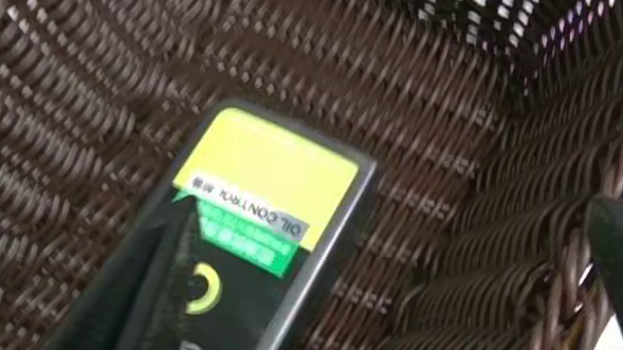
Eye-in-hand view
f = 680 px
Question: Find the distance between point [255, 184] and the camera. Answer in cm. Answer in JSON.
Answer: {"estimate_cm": 26.7}

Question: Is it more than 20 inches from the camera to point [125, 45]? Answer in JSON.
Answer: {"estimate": false}

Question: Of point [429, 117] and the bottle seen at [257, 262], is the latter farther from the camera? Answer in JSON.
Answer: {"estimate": false}

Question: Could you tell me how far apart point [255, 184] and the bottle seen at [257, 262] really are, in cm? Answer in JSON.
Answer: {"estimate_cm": 3.1}

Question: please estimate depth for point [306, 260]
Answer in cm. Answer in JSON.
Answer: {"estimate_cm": 25.7}

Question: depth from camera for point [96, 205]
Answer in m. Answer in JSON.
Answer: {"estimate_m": 0.291}

